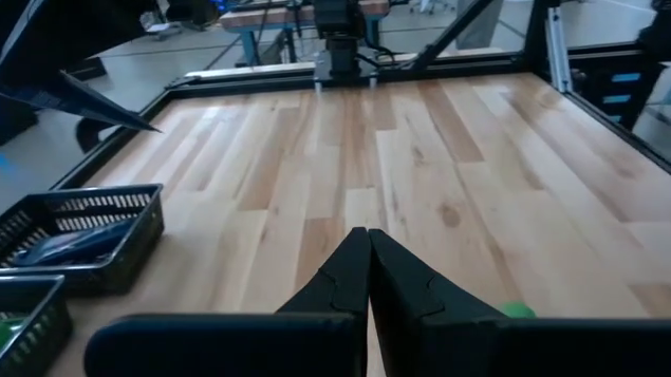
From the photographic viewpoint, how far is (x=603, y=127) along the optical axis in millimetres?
466

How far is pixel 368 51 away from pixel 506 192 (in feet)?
1.562

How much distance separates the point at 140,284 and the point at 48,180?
2617 millimetres

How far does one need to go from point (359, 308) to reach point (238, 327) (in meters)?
0.031

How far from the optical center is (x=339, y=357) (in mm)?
36

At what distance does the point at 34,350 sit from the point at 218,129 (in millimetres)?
401

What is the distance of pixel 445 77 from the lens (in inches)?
26.43

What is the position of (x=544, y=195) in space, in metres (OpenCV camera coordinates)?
(0.225, 0.008, 0.365)

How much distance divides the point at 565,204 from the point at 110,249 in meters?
0.462

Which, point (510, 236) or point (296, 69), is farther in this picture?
point (296, 69)

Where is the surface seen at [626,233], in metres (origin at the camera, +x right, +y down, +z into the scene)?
(0.268, 0.042, 0.311)

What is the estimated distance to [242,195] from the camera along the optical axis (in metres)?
0.418

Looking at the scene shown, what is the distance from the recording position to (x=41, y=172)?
2.362m

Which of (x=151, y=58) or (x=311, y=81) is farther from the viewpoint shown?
(x=151, y=58)

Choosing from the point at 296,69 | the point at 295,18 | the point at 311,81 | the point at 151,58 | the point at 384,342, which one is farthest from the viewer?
the point at 151,58

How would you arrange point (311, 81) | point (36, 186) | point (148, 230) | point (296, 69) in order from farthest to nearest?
point (36, 186), point (296, 69), point (311, 81), point (148, 230)

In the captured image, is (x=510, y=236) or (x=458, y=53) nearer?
(x=510, y=236)

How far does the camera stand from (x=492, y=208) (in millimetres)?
356

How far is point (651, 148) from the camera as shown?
40.8 centimetres

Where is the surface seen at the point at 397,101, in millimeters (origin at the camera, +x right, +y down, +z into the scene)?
(109, -151, 599)

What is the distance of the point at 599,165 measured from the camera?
15.71 inches

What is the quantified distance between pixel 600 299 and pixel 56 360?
423 millimetres

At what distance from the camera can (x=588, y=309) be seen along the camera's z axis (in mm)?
255
